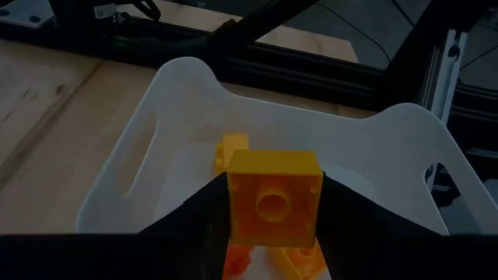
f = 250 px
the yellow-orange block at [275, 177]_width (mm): 30
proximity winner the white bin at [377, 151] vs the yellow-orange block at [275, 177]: yellow-orange block
